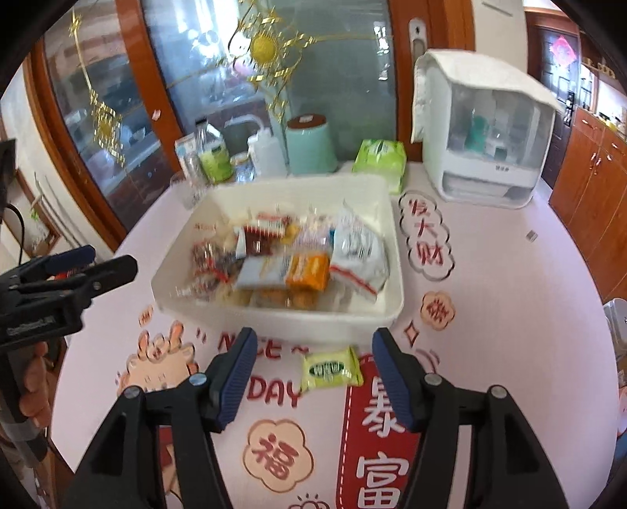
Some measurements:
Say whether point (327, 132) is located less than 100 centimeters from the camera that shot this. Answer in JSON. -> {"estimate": true}
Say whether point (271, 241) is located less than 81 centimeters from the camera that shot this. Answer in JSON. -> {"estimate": true}
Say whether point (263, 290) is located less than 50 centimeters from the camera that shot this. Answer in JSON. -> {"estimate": true}
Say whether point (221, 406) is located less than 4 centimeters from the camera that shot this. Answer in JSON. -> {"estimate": false}
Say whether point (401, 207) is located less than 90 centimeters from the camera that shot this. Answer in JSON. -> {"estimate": true}
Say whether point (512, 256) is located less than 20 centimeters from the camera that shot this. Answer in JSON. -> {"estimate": false}
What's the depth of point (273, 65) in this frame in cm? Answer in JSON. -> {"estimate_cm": 40.0}
